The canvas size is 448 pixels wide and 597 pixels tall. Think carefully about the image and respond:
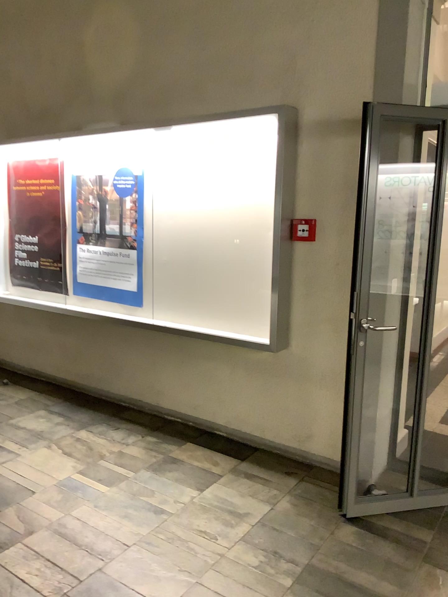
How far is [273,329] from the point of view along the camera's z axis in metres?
3.19

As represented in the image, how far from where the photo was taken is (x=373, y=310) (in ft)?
9.07

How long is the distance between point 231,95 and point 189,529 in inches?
103

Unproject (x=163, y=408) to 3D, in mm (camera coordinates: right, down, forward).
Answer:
(-468, 912, 3883)

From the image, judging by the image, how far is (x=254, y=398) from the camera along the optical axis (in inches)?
134

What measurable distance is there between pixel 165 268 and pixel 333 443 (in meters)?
1.70

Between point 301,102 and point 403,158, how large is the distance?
74 cm

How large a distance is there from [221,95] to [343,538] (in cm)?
273

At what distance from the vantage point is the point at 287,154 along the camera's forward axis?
302cm

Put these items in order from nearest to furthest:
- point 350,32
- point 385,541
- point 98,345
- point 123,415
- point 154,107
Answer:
point 385,541
point 350,32
point 154,107
point 123,415
point 98,345

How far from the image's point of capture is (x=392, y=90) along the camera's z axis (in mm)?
2668

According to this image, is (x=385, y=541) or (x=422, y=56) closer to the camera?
(x=385, y=541)

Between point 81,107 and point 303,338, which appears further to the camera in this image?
point 81,107

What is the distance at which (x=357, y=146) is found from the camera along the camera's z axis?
108 inches

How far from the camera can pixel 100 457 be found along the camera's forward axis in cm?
325

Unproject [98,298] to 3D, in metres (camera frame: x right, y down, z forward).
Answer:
(-1.04, 0.05, 4.13)

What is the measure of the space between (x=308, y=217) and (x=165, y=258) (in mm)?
1163

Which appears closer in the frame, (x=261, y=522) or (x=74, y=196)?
(x=261, y=522)

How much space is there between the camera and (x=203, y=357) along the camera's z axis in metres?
3.63

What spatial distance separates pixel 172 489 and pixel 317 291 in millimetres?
1456

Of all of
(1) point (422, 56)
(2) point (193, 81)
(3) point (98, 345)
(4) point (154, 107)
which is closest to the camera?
(1) point (422, 56)

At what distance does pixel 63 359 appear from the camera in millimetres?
4539

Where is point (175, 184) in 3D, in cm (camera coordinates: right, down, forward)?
(-34, -77, 355)
